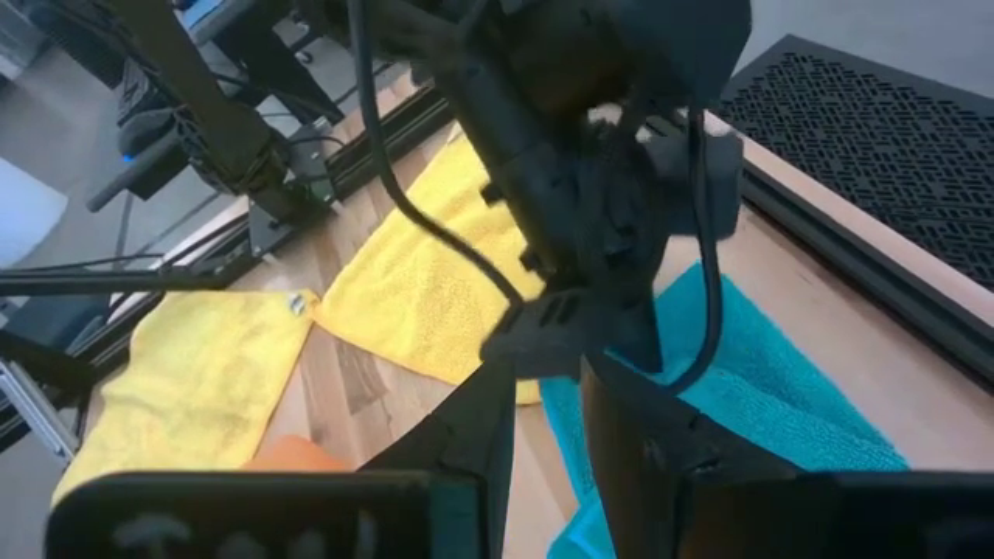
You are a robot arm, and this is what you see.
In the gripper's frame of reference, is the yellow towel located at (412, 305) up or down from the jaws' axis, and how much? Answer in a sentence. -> It's 12.8 centimetres down in the gripper's frame.
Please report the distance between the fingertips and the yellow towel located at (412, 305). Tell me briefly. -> About 36.6 centimetres straight-line.
